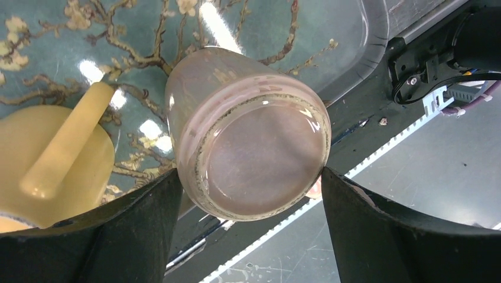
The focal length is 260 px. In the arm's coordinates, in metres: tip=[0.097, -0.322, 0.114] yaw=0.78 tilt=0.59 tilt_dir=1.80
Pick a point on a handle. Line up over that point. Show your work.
Handle: pixel (42, 179)
Where the gripper would land: (251, 174)
Gap right in the picture ≈ -0.103 m
Gap up in the picture ≈ 0.011 m
Picture right, in the arm's axes = (cos(yaw), sin(yaw)) = (cos(0.78), sin(0.78)) = (0.711, 0.703)
Picture up, in the arm's axes = (-sin(yaw), cos(yaw)) = (-0.703, 0.711)
Move = gap right × picture right + gap up × picture up = -0.103 × (0.711, 0.703) + 0.011 × (-0.703, 0.711) = (-0.081, -0.065) m
Goal = tip + move = (0.097, -0.322) + (-0.081, -0.065) = (0.016, -0.387) m
Length of the move = √((-0.081)² + (-0.065)²) = 0.104 m
Lined up before moving (within 0.02 m)? 0.104 ≥ 0.02, so no
